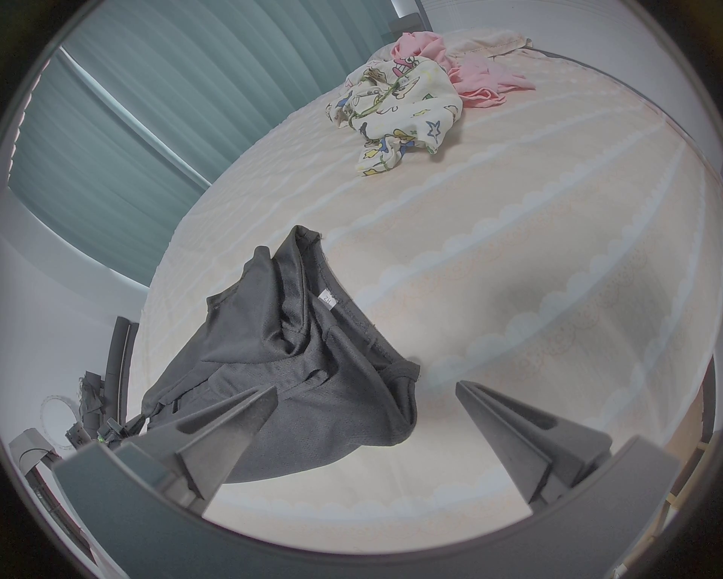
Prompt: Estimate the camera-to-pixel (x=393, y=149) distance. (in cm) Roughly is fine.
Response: Approximately 20 cm.

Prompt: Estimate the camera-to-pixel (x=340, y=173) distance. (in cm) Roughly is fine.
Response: Approximately 25 cm.

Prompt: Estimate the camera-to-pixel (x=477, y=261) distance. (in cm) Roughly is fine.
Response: Approximately 13 cm.

